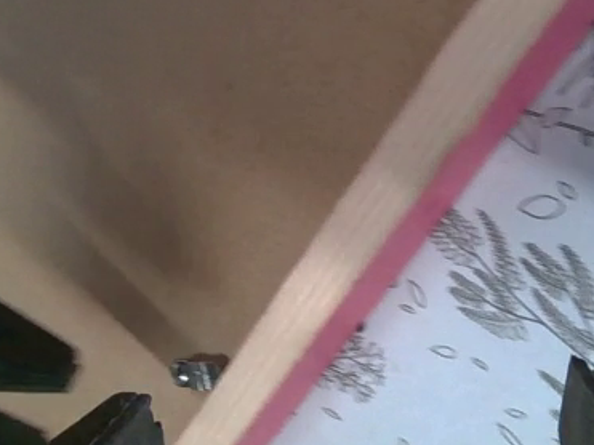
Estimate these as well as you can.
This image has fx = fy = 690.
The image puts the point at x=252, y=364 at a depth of 17.0 centimetres.
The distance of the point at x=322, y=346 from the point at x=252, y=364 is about 1.8 centimetres.
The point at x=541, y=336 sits 14.0 centimetres from the camera.
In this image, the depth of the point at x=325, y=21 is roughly 15.9 centimetres.
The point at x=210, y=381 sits 19.1 centimetres from the camera.
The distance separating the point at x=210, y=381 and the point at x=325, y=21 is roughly 10.0 centimetres.
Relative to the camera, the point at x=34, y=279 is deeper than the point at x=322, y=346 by 8.6 centimetres.
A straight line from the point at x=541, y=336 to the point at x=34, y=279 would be 18.2 centimetres long.
